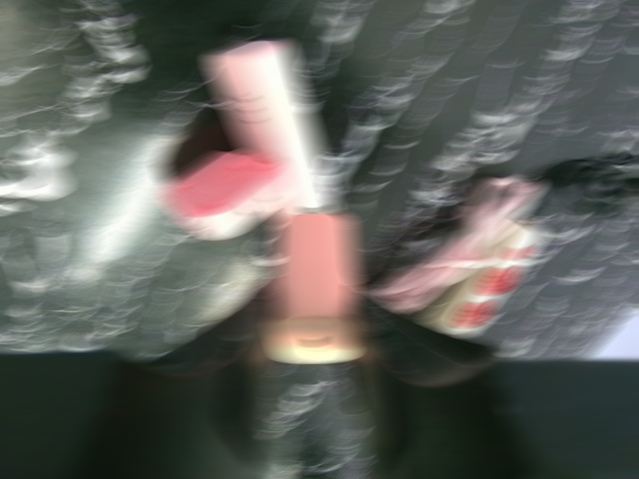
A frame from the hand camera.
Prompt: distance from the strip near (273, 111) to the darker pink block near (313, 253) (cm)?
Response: 9.7 cm

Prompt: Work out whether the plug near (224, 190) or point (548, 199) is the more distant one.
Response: point (548, 199)

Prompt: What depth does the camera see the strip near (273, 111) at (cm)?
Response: 19.8 cm

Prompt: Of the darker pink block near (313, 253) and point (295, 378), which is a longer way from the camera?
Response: point (295, 378)

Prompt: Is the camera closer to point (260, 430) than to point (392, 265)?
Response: yep

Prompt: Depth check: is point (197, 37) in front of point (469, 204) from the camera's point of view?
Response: yep

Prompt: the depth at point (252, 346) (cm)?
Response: 9.2 cm

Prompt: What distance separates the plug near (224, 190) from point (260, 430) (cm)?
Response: 12.8 cm

